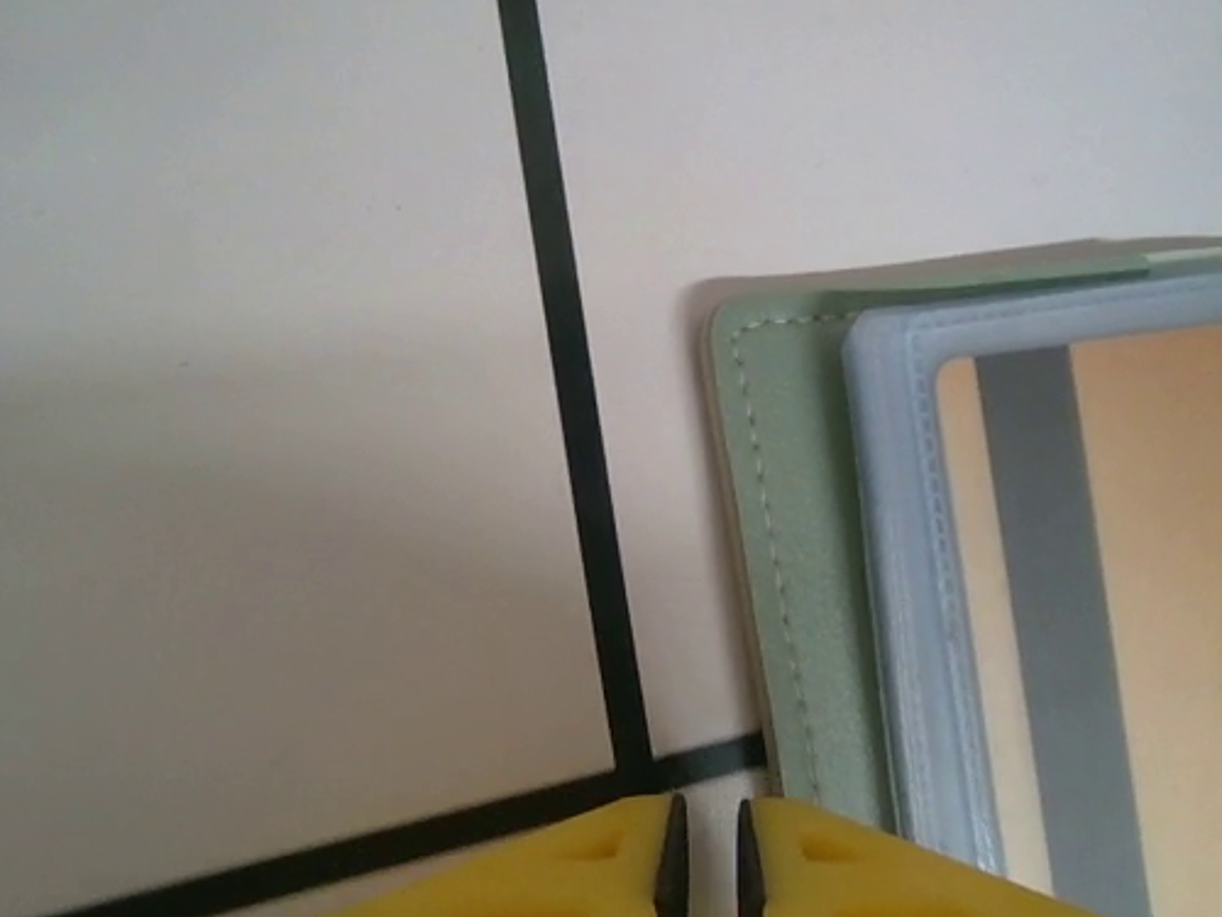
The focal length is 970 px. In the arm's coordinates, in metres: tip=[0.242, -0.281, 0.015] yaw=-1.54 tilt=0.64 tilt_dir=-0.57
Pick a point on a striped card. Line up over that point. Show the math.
Striped card: at (1171, 634)
Spot straight below the gripper: (691, 826)
Offset right in the picture ≈ 0.060 m
Offset up in the picture ≈ 0.017 m
Picture right, in the arm's axes = (cos(yaw), sin(yaw)) = (cos(-1.54), sin(-1.54)) = (0.031, -1.000)
Picture up, in the arm's axes = (-sin(yaw), cos(yaw)) = (1.000, 0.031)
Move = offset right × picture right + offset up × picture up = 0.060 × (0.031, -1.000) + 0.017 × (1.000, 0.031) = (0.019, -0.059) m
Goal = tip + move = (0.242, -0.281) + (0.019, -0.059) = (0.261, -0.340) m
Distance to move = √(0.019² + (-0.059)²) = 0.062 m
Lined up to begin with (within 0.02 m)? 0.062 ≥ 0.02, so no
